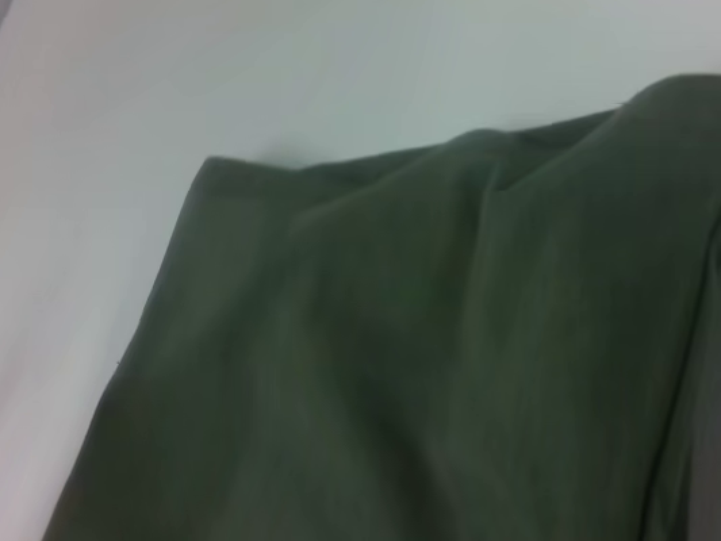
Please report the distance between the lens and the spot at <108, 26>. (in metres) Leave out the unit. 0.630
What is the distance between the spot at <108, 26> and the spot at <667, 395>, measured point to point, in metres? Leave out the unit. 0.556
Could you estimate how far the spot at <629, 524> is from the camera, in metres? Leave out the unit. 0.181
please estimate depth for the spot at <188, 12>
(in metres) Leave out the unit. 0.529
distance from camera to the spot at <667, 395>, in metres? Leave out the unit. 0.188
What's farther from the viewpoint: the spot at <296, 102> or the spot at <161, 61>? spot at <161, 61>
